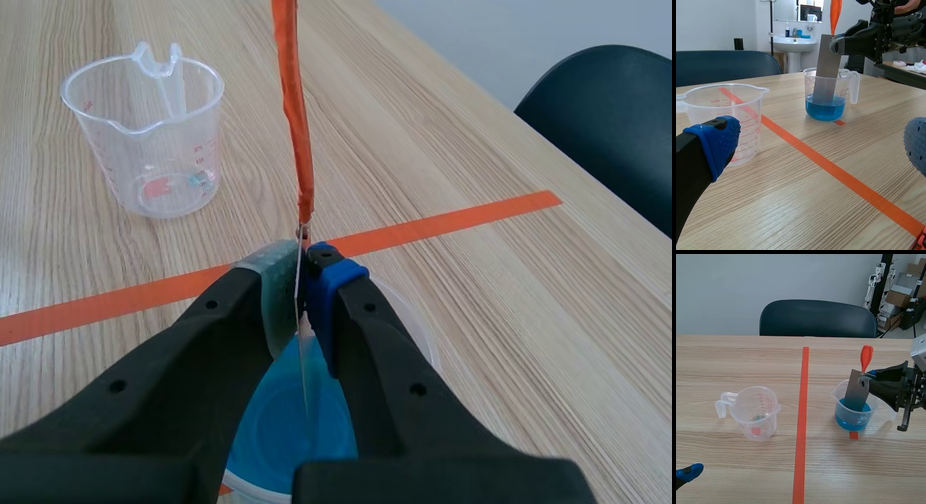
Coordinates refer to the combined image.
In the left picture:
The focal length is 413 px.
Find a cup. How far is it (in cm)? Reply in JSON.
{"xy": [150, 131], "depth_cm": 22.8}
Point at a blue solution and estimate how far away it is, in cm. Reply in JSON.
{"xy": [276, 425], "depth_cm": 20.6}
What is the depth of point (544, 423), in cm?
22.8
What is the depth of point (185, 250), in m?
0.281
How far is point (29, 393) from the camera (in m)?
0.208
